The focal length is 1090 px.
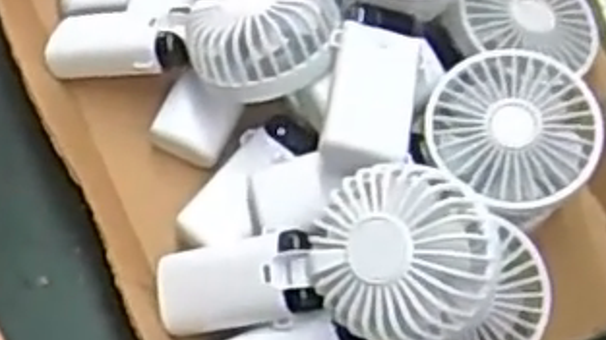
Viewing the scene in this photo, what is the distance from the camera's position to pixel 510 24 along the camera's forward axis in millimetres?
657

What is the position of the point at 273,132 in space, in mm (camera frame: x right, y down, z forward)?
(-17, -22, 638)

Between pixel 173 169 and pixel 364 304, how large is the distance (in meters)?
0.17

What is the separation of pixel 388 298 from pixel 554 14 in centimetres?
23.0

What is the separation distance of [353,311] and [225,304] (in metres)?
0.08

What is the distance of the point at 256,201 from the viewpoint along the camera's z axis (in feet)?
1.96

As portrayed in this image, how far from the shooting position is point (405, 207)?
0.53 m

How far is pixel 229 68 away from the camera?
0.60m

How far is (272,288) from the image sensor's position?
56.4cm

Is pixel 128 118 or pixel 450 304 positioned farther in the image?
pixel 128 118

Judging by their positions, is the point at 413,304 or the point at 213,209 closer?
the point at 413,304

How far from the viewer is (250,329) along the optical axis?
0.58 m

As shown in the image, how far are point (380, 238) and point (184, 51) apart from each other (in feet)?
0.57

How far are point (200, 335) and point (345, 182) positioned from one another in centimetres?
11.9

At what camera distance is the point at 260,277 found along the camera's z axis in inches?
22.32

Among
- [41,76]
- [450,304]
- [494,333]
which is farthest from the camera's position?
[41,76]

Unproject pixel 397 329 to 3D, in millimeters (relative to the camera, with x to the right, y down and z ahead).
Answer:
(43, 74, 527)

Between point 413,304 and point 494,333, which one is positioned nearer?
point 413,304

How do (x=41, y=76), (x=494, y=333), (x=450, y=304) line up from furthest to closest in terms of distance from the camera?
(x=41, y=76)
(x=494, y=333)
(x=450, y=304)

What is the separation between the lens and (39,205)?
24.88 inches

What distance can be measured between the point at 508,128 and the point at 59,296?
266 mm

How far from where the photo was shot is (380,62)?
0.60 m

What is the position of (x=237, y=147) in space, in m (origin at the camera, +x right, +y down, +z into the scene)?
(-0.039, -0.013, 0.642)
